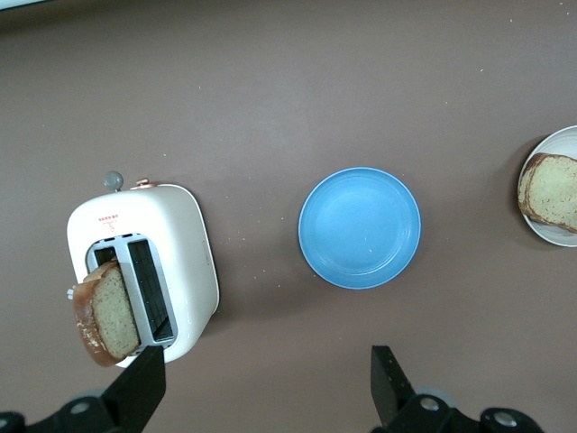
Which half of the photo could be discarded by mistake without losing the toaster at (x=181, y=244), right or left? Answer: right
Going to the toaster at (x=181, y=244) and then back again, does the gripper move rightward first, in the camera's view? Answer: no
